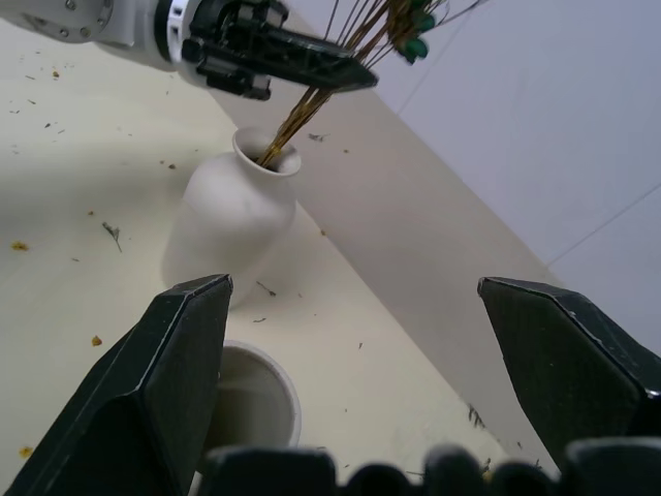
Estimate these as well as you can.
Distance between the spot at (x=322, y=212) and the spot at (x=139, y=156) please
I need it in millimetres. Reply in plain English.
Roughly 211 mm.
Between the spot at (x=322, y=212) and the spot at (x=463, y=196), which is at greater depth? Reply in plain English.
Probably the spot at (x=463, y=196).
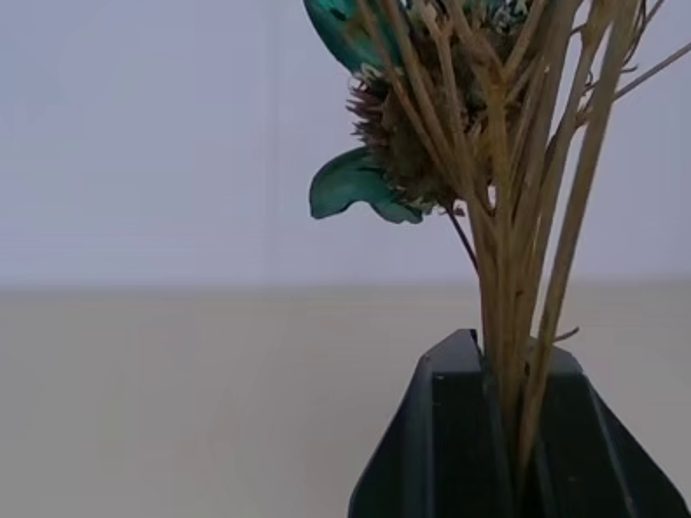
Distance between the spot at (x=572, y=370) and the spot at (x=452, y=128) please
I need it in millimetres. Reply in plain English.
Roughly 33 mm.
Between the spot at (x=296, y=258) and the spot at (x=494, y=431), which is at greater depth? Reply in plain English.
Probably the spot at (x=296, y=258).
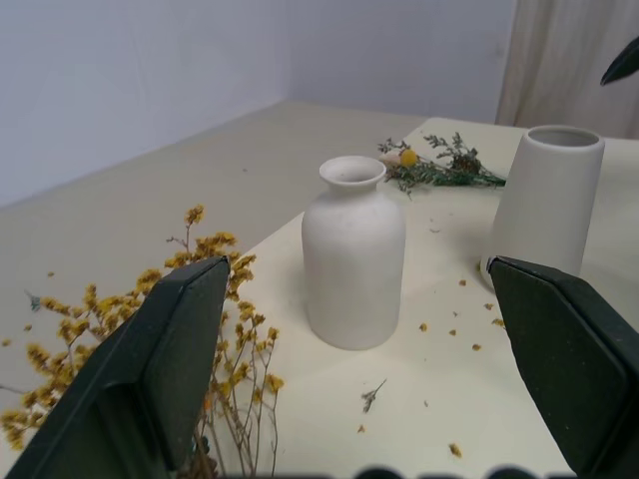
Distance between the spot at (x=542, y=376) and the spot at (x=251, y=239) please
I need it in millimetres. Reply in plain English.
Roughly 406 mm.
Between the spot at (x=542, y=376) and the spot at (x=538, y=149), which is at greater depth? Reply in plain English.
Probably the spot at (x=538, y=149).
